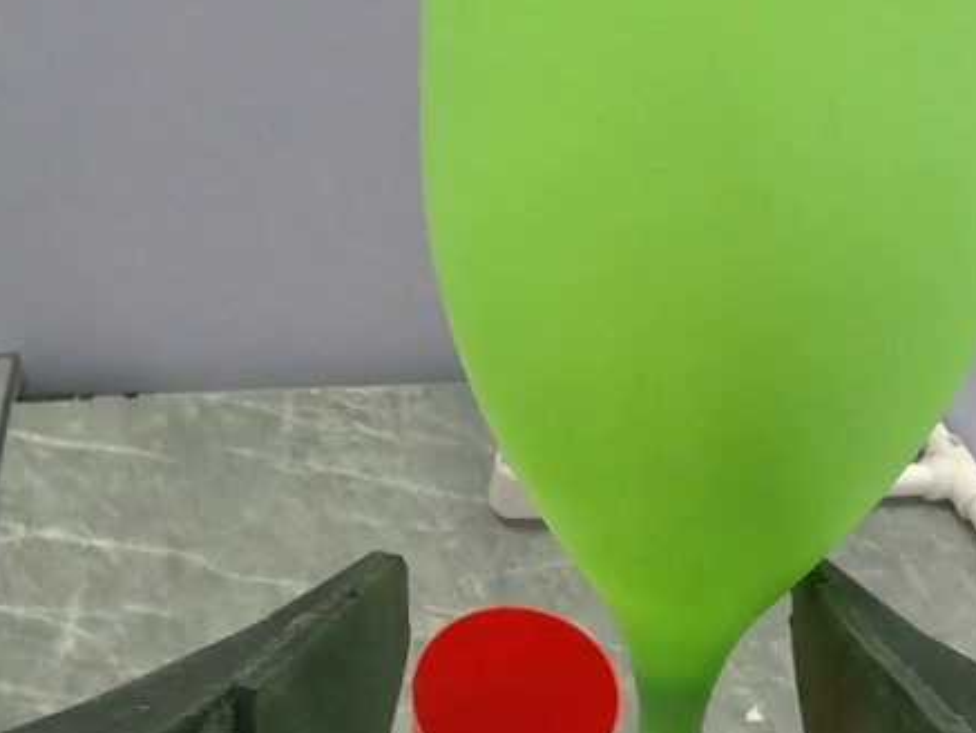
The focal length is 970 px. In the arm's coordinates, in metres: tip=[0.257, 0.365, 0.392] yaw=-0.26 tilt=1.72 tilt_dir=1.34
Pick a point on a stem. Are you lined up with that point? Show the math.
Stem: at (671, 698)
Where the gripper would land if it went straight down: (594, 579)
Gap right in the picture ≈ 0.011 m
Gap up in the picture ≈ -0.022 m
Picture right, in the arm's axes = (cos(yaw), sin(yaw)) = (cos(-0.26), sin(-0.26)) = (0.966, -0.257)
Picture up, in the arm's axes = (-sin(yaw), cos(yaw)) = (0.257, 0.966)
Move = gap right × picture right + gap up × picture up = 0.011 × (0.966, -0.257) + (-0.022) × (0.257, 0.966) = (0.005, -0.024) m
Target = tip + move = (0.257, 0.365) + (0.005, -0.024) = (0.262, 0.341) m
Distance to move = √(0.005² + (-0.024)²) = 0.025 m
Lined up (within 0.02 m)? 0.025 ≥ 0.02, so no
